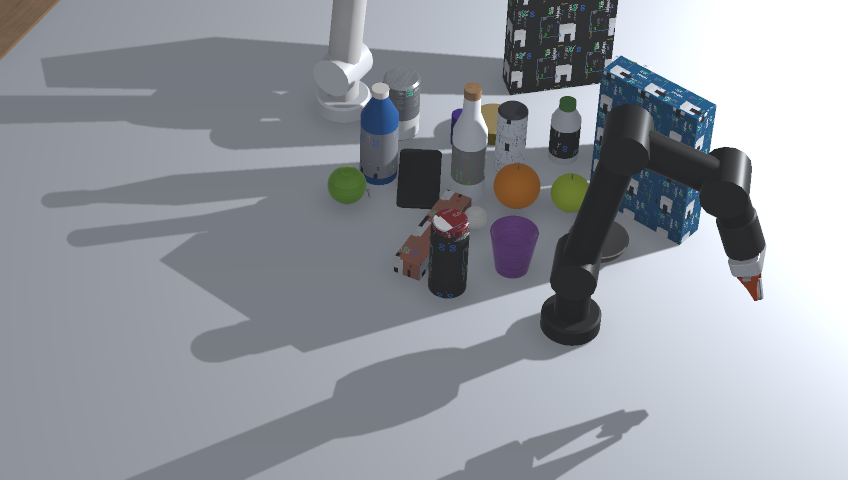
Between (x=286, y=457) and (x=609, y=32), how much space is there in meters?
1.101

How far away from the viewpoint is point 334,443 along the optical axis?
357.4 cm

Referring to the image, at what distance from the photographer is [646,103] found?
12.508 ft

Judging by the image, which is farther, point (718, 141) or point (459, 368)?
point (718, 141)

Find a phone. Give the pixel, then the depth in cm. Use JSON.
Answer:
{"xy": [419, 178], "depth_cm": 403.4}

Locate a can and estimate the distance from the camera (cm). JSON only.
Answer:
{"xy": [510, 134], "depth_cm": 399.1}

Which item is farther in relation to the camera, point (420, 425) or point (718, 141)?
point (718, 141)

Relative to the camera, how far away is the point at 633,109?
3.499 m

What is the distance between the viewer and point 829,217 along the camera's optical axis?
400.5 centimetres

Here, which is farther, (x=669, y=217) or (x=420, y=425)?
(x=669, y=217)

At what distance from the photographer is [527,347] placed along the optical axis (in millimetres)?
3744

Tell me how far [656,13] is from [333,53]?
27.99 inches

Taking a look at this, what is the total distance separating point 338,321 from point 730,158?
71.3 centimetres

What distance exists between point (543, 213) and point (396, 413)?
1.786 feet

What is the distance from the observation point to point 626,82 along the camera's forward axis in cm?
381.9

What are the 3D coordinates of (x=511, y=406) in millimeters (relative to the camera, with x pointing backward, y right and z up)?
(-3645, 139, -264)

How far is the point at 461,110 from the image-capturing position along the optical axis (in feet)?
13.410

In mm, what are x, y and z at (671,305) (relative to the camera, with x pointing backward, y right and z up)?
(-3828, 412, -109)

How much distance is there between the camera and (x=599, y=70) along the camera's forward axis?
4.239m
